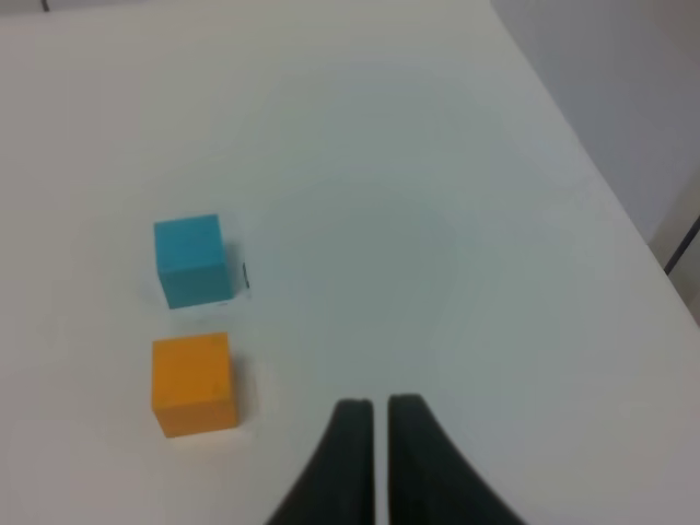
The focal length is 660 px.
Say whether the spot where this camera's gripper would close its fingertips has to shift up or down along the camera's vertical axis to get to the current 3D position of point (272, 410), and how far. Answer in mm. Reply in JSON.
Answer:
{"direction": "down", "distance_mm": 55}

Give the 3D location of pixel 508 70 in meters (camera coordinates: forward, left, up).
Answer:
(0.606, -0.141, 0.175)

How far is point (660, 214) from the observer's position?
0.640m

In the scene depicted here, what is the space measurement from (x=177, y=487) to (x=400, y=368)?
143mm

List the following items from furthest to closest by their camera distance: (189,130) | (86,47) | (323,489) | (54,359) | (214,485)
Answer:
(86,47)
(189,130)
(54,359)
(214,485)
(323,489)

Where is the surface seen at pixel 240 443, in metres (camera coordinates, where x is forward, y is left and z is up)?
(0.372, 0.063, -0.100)

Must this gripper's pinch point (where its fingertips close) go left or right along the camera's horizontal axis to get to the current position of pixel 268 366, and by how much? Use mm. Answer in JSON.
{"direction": "left", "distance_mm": 53}

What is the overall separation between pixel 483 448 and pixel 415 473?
30.2 centimetres

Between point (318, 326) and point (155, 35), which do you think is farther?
point (155, 35)

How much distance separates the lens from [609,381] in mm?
404

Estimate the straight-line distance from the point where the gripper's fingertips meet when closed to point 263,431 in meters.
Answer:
0.270

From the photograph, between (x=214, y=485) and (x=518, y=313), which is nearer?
(x=214, y=485)

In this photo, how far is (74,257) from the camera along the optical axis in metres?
0.453

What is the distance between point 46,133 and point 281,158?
188mm

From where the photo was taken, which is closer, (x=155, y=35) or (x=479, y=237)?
(x=479, y=237)

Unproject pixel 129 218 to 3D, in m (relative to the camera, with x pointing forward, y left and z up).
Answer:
(0.478, 0.159, 0.032)

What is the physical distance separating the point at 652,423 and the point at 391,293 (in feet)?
0.565

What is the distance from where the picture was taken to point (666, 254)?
0.648 metres

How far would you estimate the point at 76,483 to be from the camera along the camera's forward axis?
356mm

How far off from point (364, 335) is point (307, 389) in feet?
0.170

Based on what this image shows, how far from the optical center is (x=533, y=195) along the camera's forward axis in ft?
1.653

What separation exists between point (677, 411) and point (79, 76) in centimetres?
52.8

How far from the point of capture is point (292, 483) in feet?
1.178

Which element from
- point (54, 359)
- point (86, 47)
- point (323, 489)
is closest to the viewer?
point (323, 489)

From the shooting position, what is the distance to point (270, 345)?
1.357 feet

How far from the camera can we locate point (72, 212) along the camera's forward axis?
1.572ft

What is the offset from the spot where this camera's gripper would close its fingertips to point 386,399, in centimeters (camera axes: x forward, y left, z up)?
(27.1, -1.8, -5.0)
